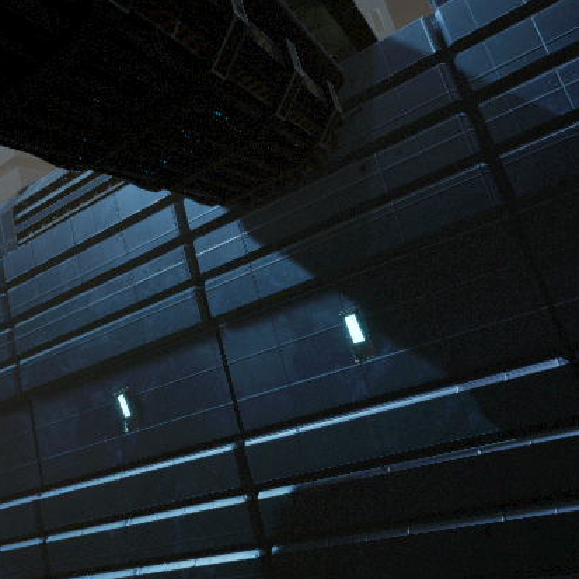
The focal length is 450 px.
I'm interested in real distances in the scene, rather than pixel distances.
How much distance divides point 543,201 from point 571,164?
64 centimetres

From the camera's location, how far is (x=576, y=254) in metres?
6.18

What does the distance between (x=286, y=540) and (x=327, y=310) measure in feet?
13.9

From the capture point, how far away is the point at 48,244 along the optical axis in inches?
460

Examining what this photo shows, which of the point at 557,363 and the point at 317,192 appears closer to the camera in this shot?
the point at 557,363

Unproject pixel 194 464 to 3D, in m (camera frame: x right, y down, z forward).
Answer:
(-1.81, 3.40, 9.39)

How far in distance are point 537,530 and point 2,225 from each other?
14.3 metres

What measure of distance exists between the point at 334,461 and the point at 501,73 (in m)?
6.94

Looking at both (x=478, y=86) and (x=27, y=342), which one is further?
(x=27, y=342)

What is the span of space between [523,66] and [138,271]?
27.7ft

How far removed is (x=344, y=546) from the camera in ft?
25.6

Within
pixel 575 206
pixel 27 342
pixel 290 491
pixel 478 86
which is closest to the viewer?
pixel 575 206

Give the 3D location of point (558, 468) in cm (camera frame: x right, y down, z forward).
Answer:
(382, 253, 618)

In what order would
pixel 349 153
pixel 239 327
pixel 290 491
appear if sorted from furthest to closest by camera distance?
pixel 239 327, pixel 290 491, pixel 349 153

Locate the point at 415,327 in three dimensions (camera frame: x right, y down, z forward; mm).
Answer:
(2130, 618, 7385)

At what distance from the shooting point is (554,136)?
6109mm

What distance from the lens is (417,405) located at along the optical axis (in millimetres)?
7174

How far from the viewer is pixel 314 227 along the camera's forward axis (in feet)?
26.7

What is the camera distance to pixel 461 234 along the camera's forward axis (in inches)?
275

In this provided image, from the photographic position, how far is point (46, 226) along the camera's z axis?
12.3m

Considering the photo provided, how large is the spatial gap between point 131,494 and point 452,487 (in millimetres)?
6735

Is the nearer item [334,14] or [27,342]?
[334,14]

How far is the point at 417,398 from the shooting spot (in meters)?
7.22
